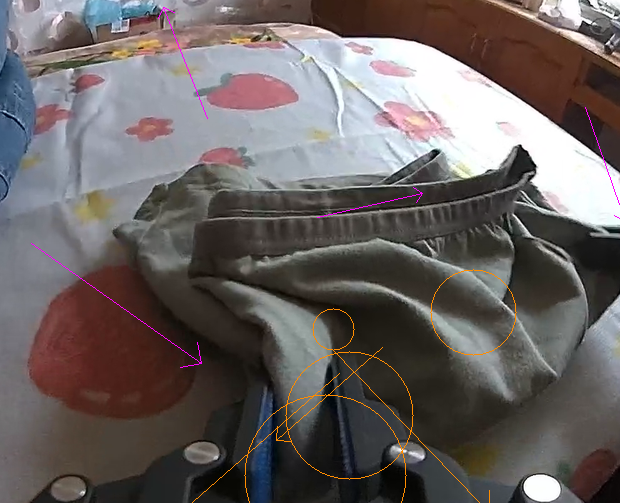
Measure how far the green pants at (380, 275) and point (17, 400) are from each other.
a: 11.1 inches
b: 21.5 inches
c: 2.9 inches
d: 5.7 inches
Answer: d
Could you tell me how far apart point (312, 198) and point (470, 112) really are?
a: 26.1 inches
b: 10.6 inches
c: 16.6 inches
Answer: b
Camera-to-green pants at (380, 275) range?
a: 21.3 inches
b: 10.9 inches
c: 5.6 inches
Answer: c
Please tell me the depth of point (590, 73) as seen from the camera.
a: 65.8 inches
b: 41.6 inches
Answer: b
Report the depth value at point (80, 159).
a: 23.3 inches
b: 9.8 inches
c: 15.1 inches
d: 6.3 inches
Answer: b
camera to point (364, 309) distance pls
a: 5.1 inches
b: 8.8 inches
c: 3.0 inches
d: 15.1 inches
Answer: a
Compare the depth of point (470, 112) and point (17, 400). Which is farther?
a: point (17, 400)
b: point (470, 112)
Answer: b
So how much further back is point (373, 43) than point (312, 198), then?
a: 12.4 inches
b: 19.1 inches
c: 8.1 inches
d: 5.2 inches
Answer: a
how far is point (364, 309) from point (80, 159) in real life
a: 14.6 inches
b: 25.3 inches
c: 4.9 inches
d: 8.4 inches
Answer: d
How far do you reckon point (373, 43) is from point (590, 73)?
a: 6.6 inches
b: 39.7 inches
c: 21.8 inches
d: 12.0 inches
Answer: b
